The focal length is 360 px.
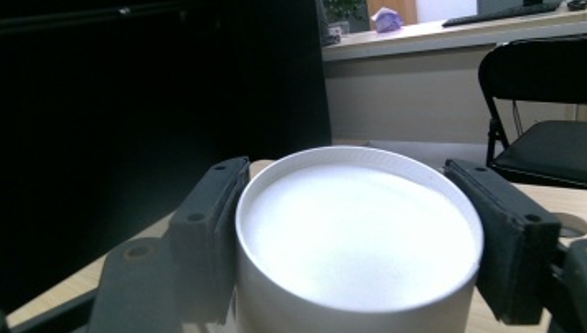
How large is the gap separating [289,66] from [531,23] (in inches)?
35.41

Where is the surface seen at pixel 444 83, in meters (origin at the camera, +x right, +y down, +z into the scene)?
(0.638, -0.353, 1.474)

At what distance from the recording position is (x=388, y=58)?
157.0cm

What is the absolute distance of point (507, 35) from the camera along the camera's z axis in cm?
125.6

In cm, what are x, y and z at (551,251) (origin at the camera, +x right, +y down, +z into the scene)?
(4.9, 1.6, 6.6)

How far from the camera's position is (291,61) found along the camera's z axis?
142.3 centimetres

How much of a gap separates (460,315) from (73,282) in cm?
55.8

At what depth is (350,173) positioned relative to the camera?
98mm

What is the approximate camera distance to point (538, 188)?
1.481 feet

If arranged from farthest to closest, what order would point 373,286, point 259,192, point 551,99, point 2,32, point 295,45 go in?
1. point 295,45
2. point 2,32
3. point 551,99
4. point 259,192
5. point 373,286

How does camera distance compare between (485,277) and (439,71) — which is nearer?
(485,277)

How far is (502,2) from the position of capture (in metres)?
1.63

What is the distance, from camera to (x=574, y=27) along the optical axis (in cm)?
113.9

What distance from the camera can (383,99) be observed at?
167.3 centimetres

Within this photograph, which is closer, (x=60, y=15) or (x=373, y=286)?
(x=373, y=286)

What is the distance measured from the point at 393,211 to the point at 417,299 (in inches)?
0.94

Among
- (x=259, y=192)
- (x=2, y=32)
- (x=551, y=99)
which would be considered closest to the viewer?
(x=259, y=192)

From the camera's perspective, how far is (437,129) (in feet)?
5.19

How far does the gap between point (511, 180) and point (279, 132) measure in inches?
34.58

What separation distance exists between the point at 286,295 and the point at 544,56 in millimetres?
962

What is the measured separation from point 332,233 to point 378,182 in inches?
0.86

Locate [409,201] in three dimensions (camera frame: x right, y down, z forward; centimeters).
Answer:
(2.9, 0.9, 8.8)

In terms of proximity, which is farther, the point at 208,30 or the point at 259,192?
the point at 208,30
